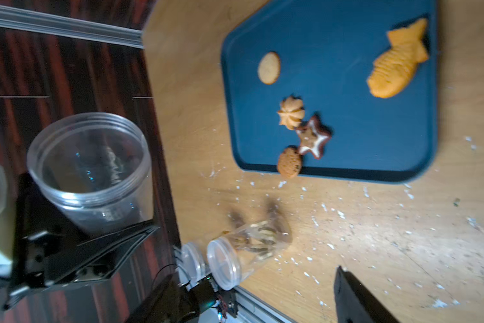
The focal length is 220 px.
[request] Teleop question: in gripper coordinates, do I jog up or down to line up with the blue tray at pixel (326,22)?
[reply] up
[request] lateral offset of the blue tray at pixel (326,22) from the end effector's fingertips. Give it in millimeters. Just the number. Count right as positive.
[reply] 80
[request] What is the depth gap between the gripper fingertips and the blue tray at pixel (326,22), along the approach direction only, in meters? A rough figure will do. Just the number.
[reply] 0.23
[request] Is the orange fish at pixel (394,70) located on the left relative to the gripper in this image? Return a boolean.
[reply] false
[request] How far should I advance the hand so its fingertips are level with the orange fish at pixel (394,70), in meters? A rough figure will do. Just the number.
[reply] 0.14
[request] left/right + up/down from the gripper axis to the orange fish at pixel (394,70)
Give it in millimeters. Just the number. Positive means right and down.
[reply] [124, -70]
